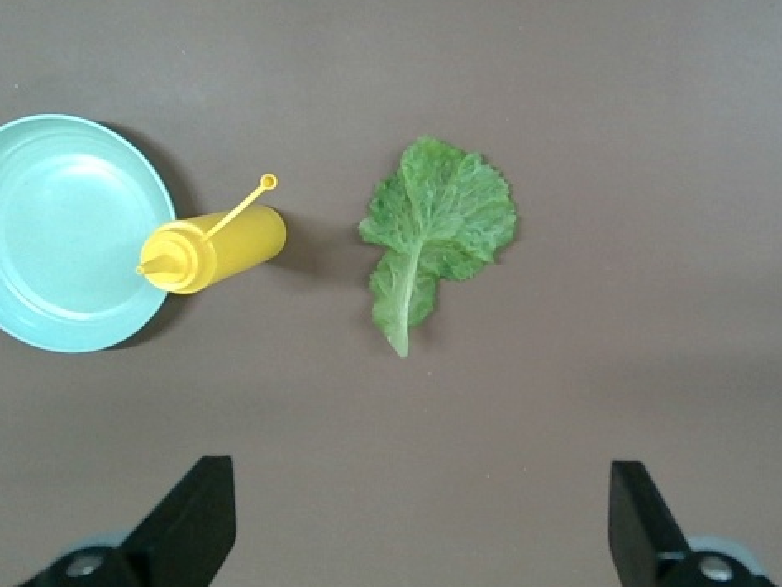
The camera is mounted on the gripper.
Input: Looking through the wrist camera, do I go up or down to face the leaf head-on?
Output: up
Input: Tell me how much farther the gripper must advance to line up with the leaf. (in m) Leave out the unit.
Output: 0.360
